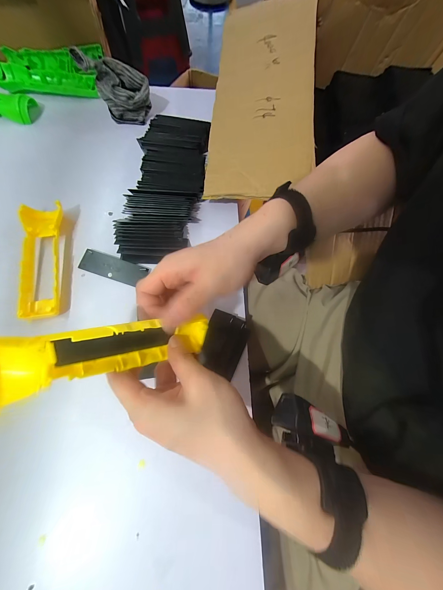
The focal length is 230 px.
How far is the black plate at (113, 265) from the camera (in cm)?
31.4
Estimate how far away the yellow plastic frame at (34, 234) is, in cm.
30.1
